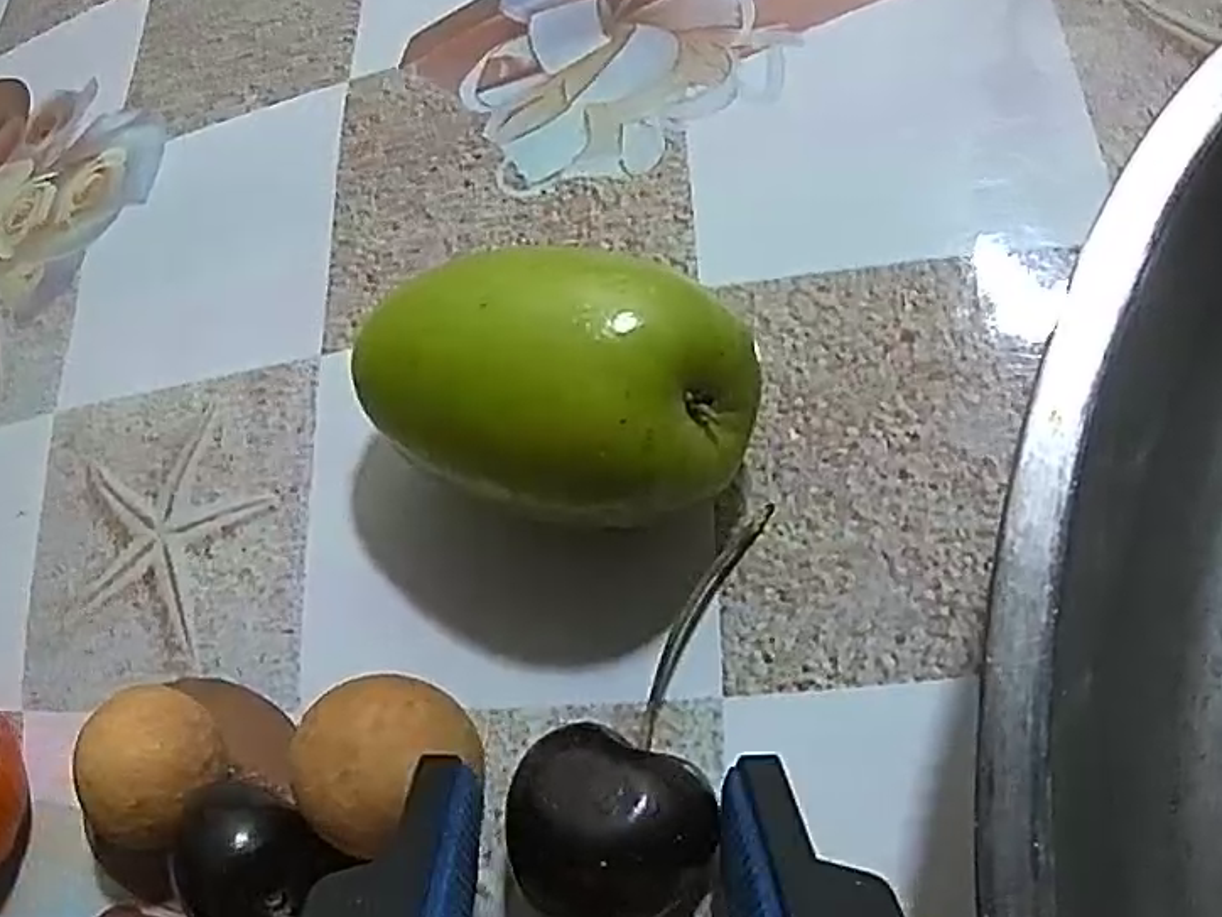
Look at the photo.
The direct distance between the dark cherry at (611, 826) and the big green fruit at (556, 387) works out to 53mm.
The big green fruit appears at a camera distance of 123mm.
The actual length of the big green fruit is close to 56mm.
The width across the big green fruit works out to 35mm.
